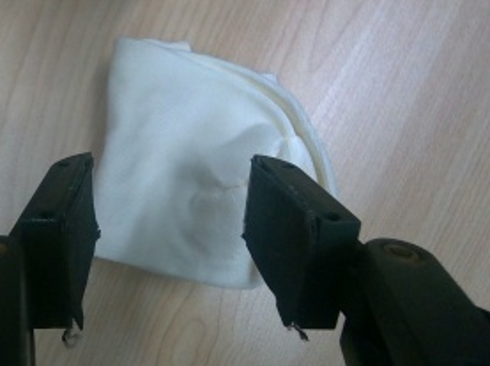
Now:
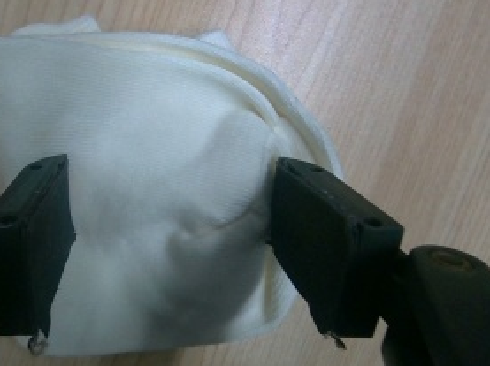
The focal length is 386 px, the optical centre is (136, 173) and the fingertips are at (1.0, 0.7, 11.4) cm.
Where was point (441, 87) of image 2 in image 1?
[440, 103]
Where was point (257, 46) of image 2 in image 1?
[296, 66]
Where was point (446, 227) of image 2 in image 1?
[442, 212]
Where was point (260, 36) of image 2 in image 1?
[299, 59]
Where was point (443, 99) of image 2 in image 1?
[441, 112]
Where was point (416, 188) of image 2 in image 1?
[417, 179]
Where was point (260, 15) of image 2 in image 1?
[299, 44]
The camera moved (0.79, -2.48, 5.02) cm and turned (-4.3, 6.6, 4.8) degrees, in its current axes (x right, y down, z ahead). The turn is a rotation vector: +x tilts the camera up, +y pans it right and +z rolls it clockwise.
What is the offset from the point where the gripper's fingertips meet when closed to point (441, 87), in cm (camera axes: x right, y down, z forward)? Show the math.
In image 1: (440, 103)
Lens distortion: small
With the camera's turn undone = (440, 103) rotated by (4.3, -6.6, -4.8) degrees = (371, 57)
Parallax in x = 371 - 441 = -70 px
Pixels from centre = 371 - 136 = 235 px
Depth = (focal length * move right - pixels from centre * move ahead) / parallax = (386 * 0.79 - 235 * 5.02) / (-70) = (304.94 - 1179.7) / (-70) = -874.76 / (-70) = 12.5 cm
Right of the camera = (x - centre x) * depth / focal length = (441 - 136) * 12.5 / 386 = 9.9 cm
Down from the camera = (y - centre y) * depth / focal length = (87 - 173) * 12.5 / 386 = -2.8 cm
Offset = (right, down, depth) - fingertips = (9.9, -2.8, 12.5) - (1.0, 0.7, 11.4) = (8.9, -3.5, 1.1) cm
Between the fingers? no
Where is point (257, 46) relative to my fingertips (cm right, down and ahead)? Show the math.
In image 1: (296, 66)
Lens distortion: small
With the camera's turn undone = (296, 66) rotated by (4.3, -6.6, -4.8) degrees = (239, 28)
Parallax in x = 239 - 257 = -18 px
Pixels from centre = 239 - 136 = 103 px
Depth = (focal length * move right - pixels from centre * move ahead) / parallax = (386 * 0.79 - 103 * 5.02) / (-18) = (304.94 - 517.06) / (-18) = -212.12 / (-18) = 11.8 cm
Right of the camera = (x - centre x) * depth / focal length = (257 - 136) * 11.8 / 386 = 3.7 cm
Down from the camera = (y - centre y) * depth / focal length = (46 - 173) * 11.8 / 386 = -3.9 cm
Offset = (right, down, depth) - fingertips = (3.7, -3.9, 11.8) - (1.0, 0.7, 11.4) = (2.7, -4.6, 0.4) cm
Between the fingers? no
